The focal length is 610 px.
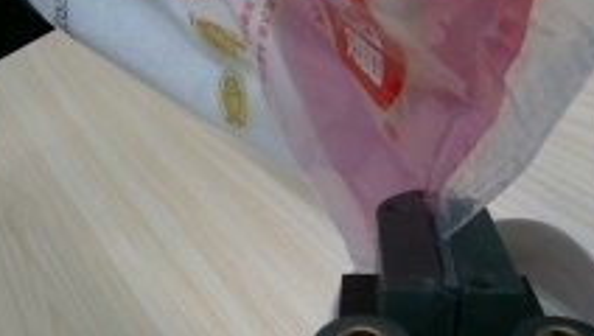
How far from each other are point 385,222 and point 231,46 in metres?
0.08

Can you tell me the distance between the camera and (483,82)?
3.93 inches

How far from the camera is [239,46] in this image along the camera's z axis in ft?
0.53

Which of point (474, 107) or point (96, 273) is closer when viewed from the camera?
point (474, 107)

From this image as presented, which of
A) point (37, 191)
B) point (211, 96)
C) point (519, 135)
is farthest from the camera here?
point (37, 191)

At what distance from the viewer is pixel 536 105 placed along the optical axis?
9.6 centimetres

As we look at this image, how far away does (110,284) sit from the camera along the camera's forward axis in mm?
342

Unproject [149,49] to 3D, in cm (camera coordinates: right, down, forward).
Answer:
(-3.9, -3.2, 17.6)

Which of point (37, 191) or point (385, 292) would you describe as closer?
point (385, 292)

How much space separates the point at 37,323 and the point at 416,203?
284 mm

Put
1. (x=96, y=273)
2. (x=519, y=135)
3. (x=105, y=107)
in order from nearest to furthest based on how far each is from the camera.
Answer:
(x=519, y=135) < (x=96, y=273) < (x=105, y=107)

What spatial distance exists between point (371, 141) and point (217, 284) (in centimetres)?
20.2

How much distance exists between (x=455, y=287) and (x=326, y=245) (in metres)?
0.24

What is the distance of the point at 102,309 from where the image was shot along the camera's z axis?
33.0 cm

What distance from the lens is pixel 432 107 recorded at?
114 mm

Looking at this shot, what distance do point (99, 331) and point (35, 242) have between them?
9.3cm

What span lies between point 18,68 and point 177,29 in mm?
431

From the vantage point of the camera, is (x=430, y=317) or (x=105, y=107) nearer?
(x=430, y=317)

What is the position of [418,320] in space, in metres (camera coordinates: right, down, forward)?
(0.016, 0.020, 0.078)

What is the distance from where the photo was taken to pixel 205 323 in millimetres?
303

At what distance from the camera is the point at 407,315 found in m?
0.08

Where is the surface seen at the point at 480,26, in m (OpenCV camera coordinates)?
(0.029, -0.022, 0.095)

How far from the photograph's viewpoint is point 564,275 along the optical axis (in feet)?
0.51
